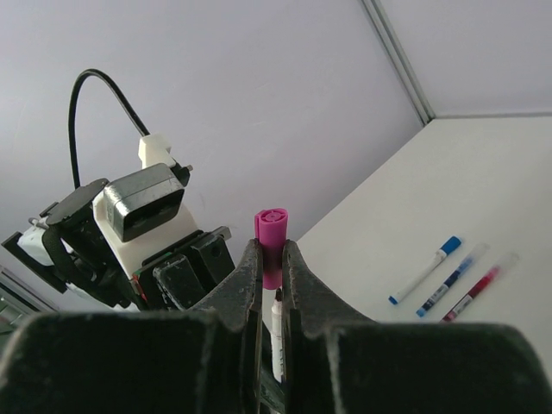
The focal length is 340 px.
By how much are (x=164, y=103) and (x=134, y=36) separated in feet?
0.461

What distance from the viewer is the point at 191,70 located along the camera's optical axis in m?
0.730

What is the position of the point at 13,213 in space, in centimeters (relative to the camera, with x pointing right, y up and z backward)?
(-54.6, -1.3, -68.5)

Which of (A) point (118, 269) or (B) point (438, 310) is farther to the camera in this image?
(B) point (438, 310)

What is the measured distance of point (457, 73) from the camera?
0.766m

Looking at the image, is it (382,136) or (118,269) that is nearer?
(118,269)

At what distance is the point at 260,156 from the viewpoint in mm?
824

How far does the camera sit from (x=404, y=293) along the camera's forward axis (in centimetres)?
50.6

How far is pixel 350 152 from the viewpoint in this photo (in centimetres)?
90.0

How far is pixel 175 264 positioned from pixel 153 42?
25.27 inches

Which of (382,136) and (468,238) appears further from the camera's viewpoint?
(382,136)

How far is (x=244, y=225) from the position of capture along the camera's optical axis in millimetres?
851

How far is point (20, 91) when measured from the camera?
64.3cm

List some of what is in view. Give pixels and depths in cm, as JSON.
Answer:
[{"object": "cap", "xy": [273, 231], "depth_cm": 13.3}]

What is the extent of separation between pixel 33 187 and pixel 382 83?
85.3 centimetres

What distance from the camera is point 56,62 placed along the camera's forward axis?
650 mm

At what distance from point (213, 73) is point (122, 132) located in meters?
0.235

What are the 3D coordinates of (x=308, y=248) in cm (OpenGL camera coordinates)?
(6.8, -9.6, -77.3)
